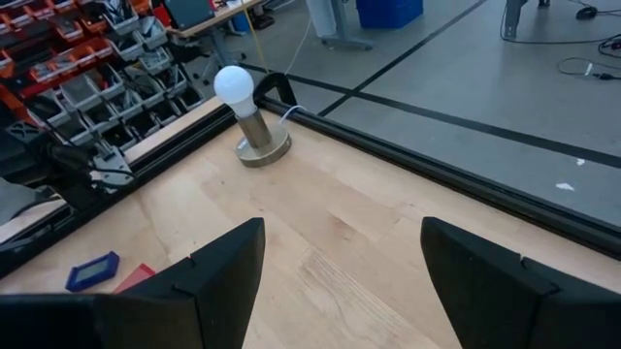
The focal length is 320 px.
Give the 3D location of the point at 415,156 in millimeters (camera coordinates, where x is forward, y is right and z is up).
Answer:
(412, 137, 25)

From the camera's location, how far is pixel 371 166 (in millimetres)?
446

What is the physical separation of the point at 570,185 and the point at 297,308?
1441 mm

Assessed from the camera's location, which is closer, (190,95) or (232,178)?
(232,178)

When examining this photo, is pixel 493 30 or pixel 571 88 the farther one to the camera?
pixel 493 30

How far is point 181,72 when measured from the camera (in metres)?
2.109

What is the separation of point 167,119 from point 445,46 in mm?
2192

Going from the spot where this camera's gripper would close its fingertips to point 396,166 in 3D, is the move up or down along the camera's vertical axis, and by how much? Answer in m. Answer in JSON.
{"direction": "up", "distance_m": 0.031}

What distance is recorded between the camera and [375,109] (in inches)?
82.91

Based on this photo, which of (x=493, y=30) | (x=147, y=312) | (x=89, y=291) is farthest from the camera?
(x=493, y=30)

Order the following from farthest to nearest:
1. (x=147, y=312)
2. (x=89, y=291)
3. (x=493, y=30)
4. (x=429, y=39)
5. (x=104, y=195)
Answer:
(x=429, y=39)
(x=493, y=30)
(x=104, y=195)
(x=89, y=291)
(x=147, y=312)

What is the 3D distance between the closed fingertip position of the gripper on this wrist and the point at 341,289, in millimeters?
238

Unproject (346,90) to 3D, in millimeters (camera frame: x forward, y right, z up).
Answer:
(2412, 269, 654)

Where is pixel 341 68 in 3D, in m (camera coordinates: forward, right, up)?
(2.735, 0.255, 0.938)

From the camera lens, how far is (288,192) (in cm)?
45.6

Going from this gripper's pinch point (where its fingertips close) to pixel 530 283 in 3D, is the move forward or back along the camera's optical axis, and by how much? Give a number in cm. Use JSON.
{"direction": "back", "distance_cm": 4.9}

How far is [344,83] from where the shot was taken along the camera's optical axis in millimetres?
2503

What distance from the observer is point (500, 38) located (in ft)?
7.641

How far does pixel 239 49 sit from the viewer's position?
150.38 inches

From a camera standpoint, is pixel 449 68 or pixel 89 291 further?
pixel 449 68

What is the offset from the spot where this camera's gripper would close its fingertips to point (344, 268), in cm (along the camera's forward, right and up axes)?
(23.2, 2.5, -8.2)

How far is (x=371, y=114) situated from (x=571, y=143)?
1.059 meters

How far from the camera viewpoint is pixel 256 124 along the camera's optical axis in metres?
0.507

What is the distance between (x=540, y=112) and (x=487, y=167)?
1.645ft

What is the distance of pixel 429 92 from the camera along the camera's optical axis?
6.780 feet

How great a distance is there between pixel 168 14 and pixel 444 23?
2.296 meters

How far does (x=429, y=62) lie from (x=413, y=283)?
2.418 meters
